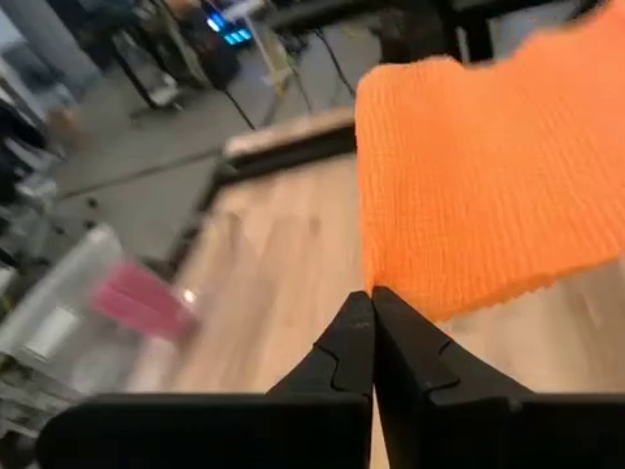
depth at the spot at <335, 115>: 79.5 centimeters
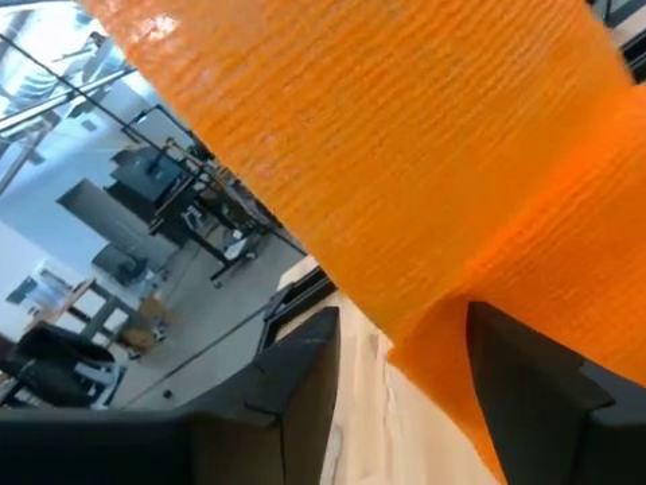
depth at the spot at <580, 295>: 10.9 centimeters
